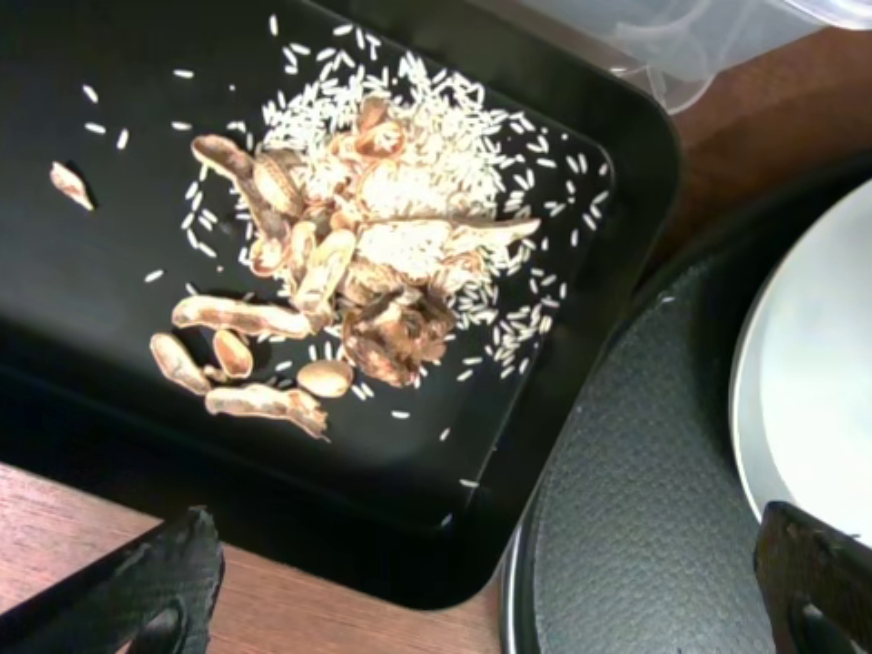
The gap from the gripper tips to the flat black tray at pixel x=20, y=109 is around 9 inches.
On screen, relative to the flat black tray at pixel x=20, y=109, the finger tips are lower.
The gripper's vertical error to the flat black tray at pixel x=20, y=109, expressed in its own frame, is 2 inches up.
